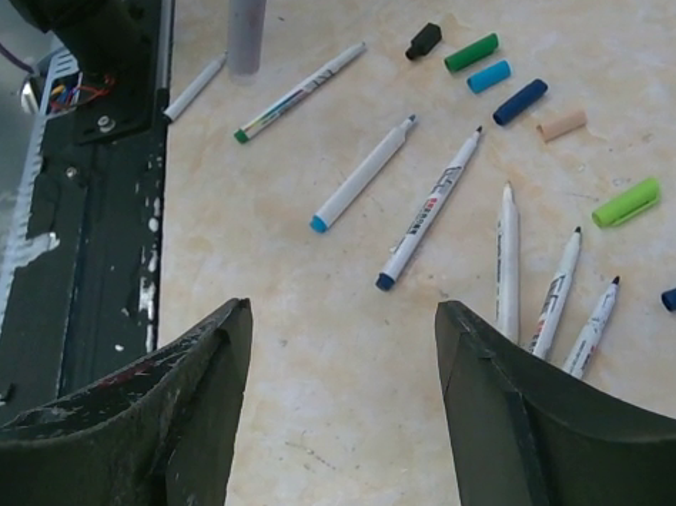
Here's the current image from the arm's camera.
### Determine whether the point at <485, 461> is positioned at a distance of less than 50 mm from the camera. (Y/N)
N

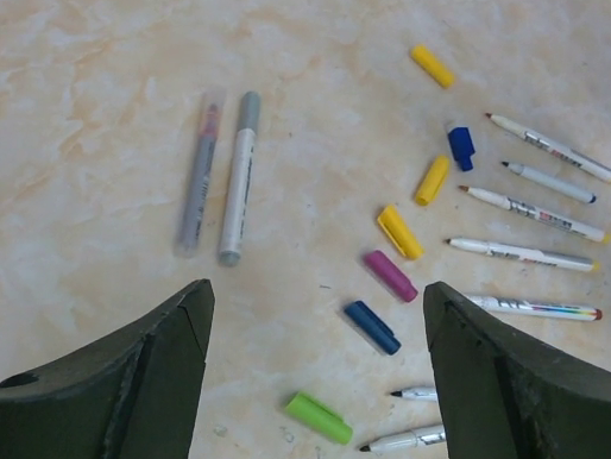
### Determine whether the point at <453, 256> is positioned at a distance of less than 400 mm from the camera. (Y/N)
Y

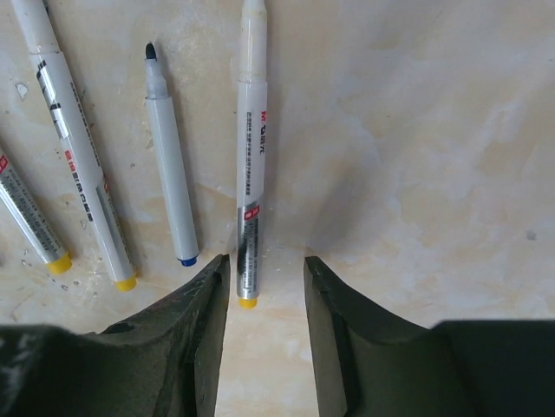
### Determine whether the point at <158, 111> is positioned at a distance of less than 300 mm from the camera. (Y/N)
Y

